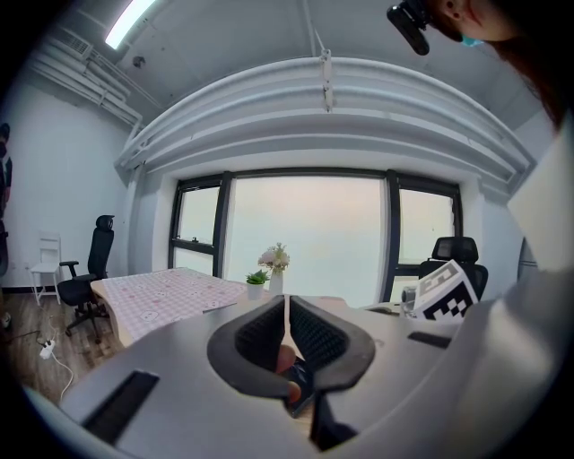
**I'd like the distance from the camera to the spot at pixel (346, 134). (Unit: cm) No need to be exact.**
89cm.

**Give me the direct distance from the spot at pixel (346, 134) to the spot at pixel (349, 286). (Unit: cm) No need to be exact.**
130cm.

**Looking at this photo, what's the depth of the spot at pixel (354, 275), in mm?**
1116mm.

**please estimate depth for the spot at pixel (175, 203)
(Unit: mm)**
1654mm.

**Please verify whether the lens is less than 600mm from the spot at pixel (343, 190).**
Nope.

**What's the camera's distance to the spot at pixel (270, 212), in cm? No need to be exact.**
135cm.

